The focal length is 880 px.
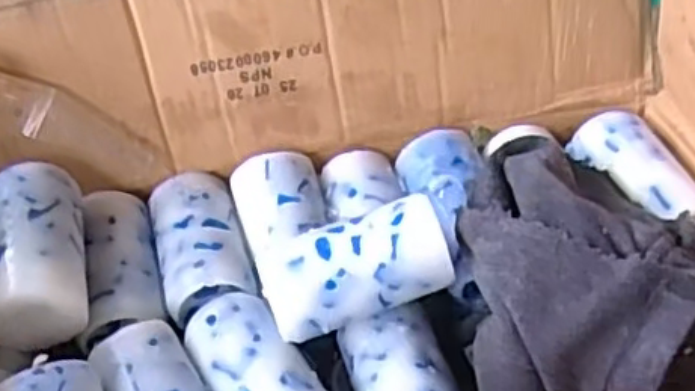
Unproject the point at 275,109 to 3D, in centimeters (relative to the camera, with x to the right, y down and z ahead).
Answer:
(-4.3, -5.1, 52.1)

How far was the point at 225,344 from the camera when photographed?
0.45 metres

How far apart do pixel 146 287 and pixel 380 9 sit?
202mm

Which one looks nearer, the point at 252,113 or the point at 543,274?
the point at 543,274

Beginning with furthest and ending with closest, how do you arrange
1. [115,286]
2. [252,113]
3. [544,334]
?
[252,113] → [115,286] → [544,334]

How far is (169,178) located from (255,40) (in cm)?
10.2

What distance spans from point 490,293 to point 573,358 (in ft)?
0.16

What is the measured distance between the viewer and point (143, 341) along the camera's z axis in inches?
17.62

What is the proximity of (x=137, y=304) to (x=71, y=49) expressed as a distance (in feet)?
0.48

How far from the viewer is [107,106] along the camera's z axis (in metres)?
0.51

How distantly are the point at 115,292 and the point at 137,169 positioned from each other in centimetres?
8.0

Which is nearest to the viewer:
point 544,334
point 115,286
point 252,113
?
point 544,334

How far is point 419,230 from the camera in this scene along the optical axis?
44.1 centimetres

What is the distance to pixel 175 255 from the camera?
49.1cm

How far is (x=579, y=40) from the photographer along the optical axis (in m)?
0.52

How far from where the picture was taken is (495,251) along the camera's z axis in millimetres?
429

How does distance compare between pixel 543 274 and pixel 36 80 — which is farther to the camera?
pixel 36 80

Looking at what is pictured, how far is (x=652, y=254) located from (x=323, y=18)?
8.57 inches

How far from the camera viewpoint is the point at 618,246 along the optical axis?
417 mm

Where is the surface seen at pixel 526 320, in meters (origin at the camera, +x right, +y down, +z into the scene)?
(0.083, 0.058, 0.411)

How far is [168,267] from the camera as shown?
492mm

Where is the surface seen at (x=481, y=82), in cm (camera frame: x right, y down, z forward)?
(8.0, -6.8, 52.7)

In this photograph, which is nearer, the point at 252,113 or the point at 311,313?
the point at 311,313
